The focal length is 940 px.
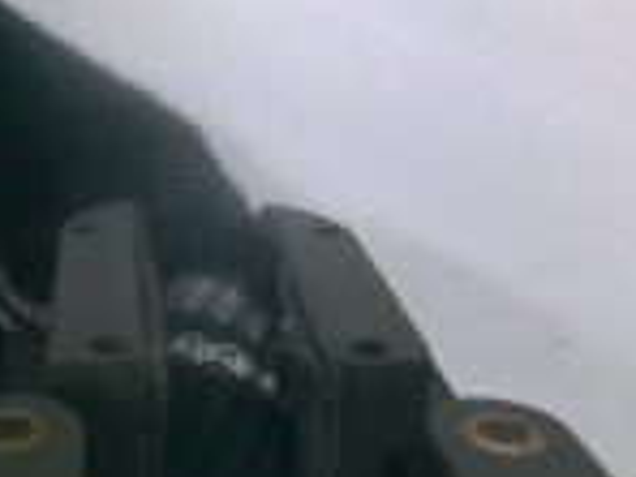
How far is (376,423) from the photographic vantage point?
7.7cm

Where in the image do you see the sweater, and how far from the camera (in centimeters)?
(217, 328), 9.0 centimeters

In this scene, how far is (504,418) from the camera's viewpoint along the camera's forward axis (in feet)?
0.240

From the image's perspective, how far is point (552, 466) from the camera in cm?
6.8

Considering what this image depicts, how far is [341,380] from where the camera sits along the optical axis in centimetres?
7.5

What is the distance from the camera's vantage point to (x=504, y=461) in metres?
0.068
